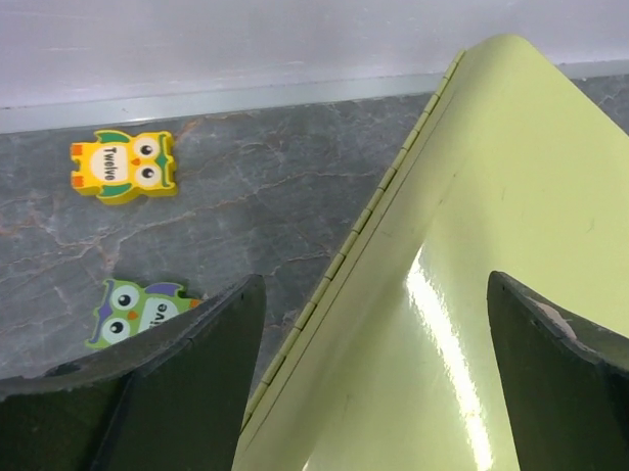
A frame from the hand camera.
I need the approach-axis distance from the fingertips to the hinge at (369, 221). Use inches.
1.9
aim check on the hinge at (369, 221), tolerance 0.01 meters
no
